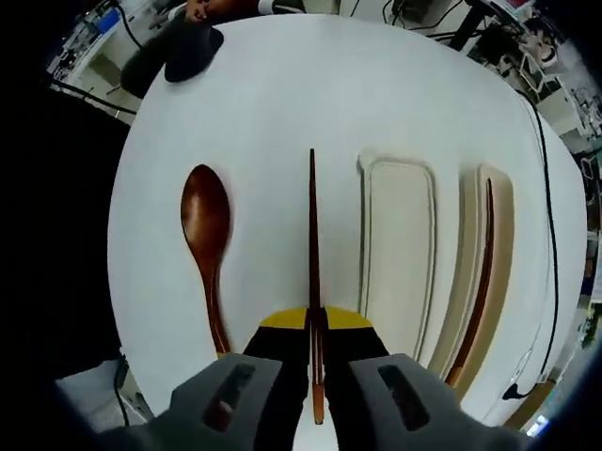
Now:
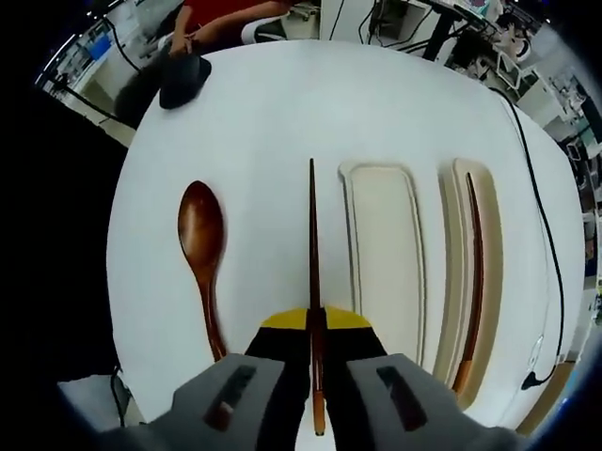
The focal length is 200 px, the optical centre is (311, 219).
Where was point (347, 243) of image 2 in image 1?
[360, 241]
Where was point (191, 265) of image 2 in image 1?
[194, 254]
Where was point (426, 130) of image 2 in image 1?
[450, 126]
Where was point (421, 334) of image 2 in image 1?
[422, 336]
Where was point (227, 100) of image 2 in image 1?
[237, 74]
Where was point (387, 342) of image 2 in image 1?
[388, 341]
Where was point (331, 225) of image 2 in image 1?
[345, 221]
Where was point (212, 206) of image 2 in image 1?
[218, 193]
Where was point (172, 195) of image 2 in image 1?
[175, 178]
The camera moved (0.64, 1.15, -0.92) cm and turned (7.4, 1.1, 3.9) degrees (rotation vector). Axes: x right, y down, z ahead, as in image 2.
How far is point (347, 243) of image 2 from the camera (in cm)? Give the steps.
Match in image 1: (360, 241)
Lens distortion: small
Without the rotation = (360, 241) rotated by (-7.4, -1.1, -3.9) degrees = (359, 264)
Disparity in y = 264 - 243 = 21 px
Pixels from centre = 264 - 219 = 45 px
Depth = (focal length * move down - pixels from centre * move ahead) / disparity = (200 * 1.15 - 45 * (-0.92)) / 21 = (230 - (-41.4)) / 21 = 271.4 / 21 = 12.9 cm
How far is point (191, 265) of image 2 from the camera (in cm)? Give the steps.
Match in image 1: (194, 254)
Lens distortion: too large to triangulate
Estimated depth: about 11.9 cm
